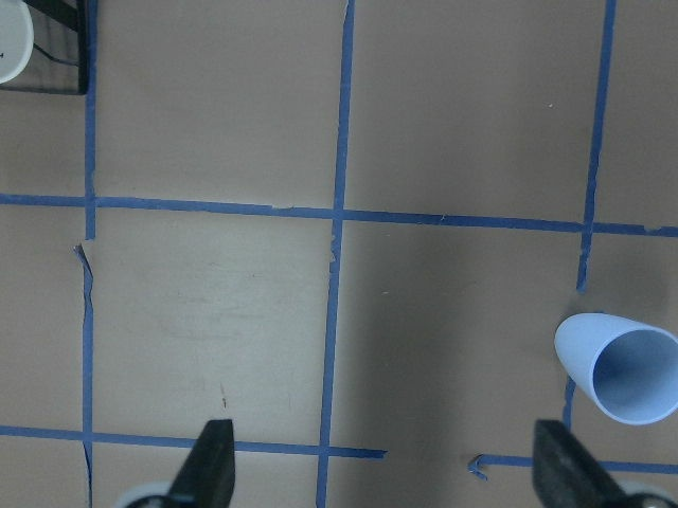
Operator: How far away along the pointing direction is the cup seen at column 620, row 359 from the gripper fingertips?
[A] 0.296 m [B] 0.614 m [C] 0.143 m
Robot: A
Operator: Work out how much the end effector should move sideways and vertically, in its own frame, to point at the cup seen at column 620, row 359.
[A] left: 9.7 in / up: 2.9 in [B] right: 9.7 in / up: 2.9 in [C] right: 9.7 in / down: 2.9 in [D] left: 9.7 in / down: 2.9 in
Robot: C
